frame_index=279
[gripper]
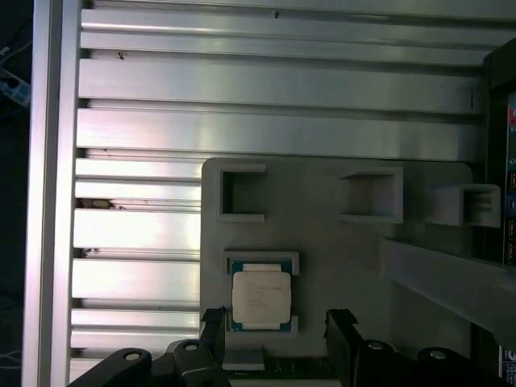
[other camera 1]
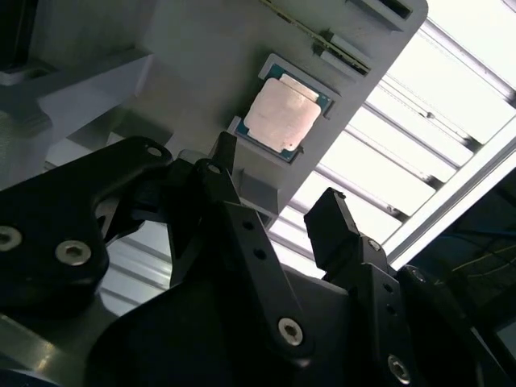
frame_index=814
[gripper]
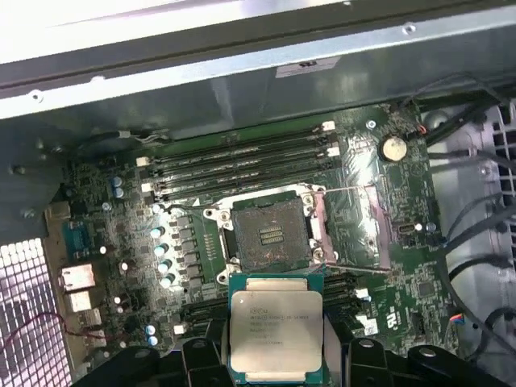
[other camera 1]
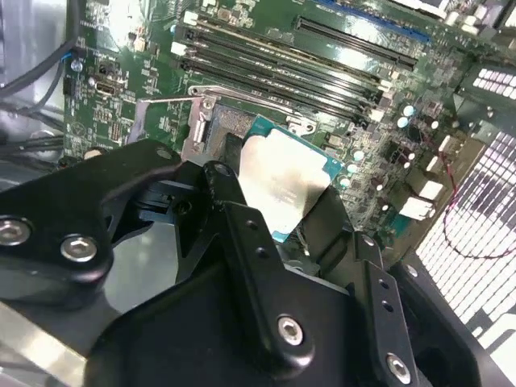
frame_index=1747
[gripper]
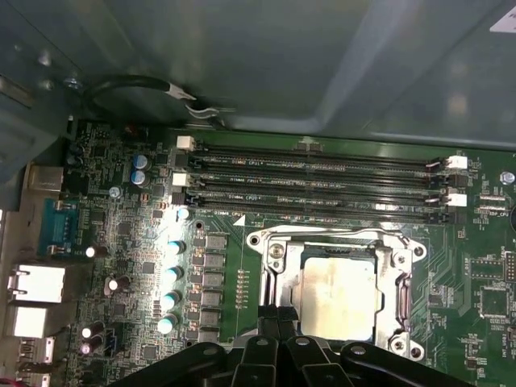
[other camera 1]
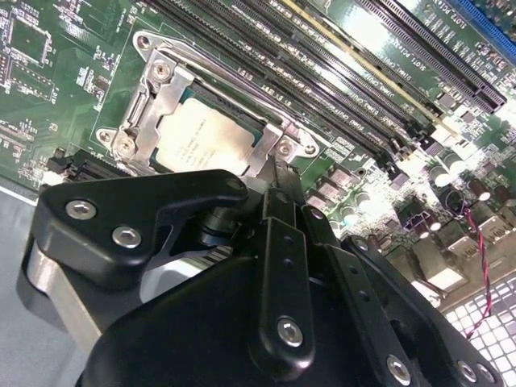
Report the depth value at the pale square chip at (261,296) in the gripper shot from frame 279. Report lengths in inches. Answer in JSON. {"answer_in": 9.2}
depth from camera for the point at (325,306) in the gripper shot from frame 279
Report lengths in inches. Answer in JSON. {"answer_in": 9.9}
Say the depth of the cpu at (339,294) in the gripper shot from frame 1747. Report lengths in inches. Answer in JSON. {"answer_in": 6.9}
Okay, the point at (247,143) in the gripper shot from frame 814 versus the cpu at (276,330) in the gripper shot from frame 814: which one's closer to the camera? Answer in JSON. {"answer": "cpu at (276,330) in the gripper shot from frame 814"}
